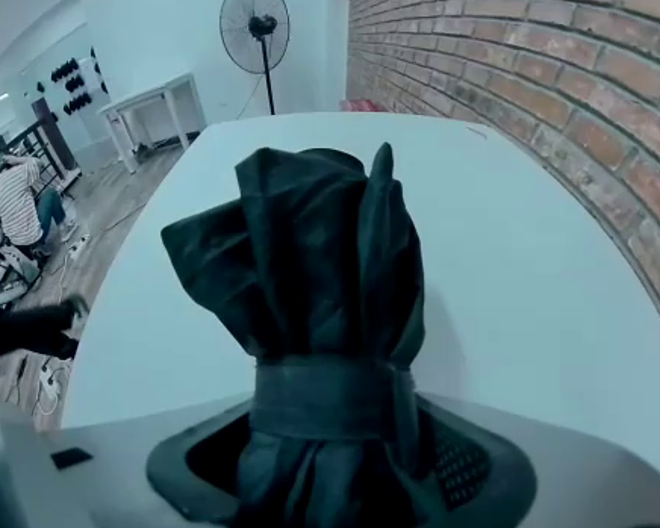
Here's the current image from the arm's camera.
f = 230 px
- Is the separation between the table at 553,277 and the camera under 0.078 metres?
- nope
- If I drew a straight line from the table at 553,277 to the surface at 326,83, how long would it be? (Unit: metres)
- roughly 2.541 metres
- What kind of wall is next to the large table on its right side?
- A brick wall
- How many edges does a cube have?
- Twelve edges
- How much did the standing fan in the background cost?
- The price of the fan cannot be determined from the photo.
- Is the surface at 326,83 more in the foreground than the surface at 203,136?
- nope
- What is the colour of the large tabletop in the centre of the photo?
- White
